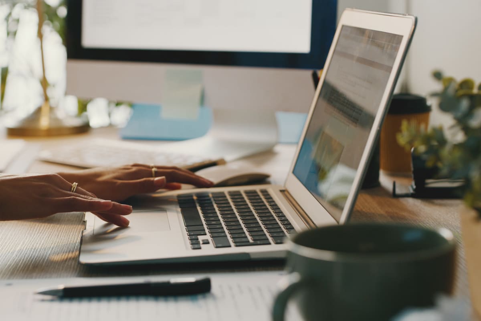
What's the camera's distance to the monitor stand?
[1] 119.5 centimeters
[2] 190.0 centimeters
1
What's the camera's distance to the laptop keyboard?
[1] 41.8 centimeters
[2] 73.8 centimeters
2
What's the camera's distance to the black pen at (134, 289)?
[1] 88.1 centimeters
[2] 129.3 centimeters
[3] 189.8 centimeters
[4] 60.0 centimeters
4
